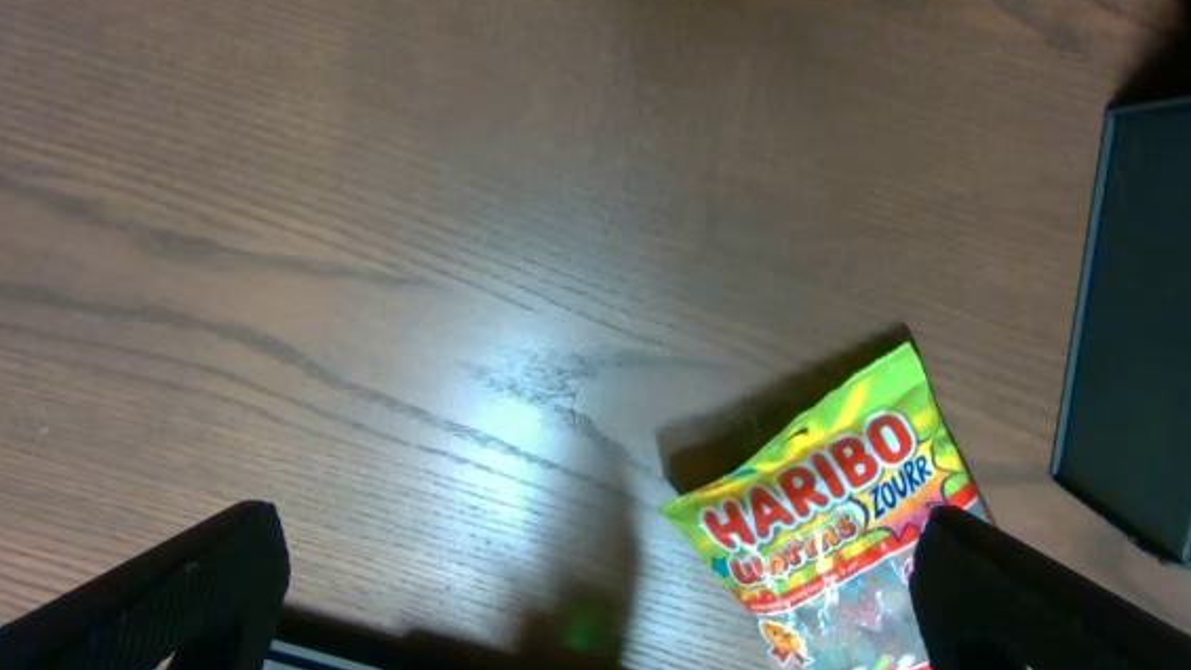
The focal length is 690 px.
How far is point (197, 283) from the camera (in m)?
0.35
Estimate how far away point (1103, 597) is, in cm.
6.7
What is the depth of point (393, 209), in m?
0.34
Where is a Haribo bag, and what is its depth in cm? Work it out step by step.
Location: (802, 527)
Edge pixels: (758, 616), (966, 472)
Size in the image = √((966 - 758)² + (616 - 472)²) = 253 px
Physical size ≈ 12.4 cm
Distance = focal length × physical size / size in the image = 690 × 12.4 / 253 = 33.8 cm
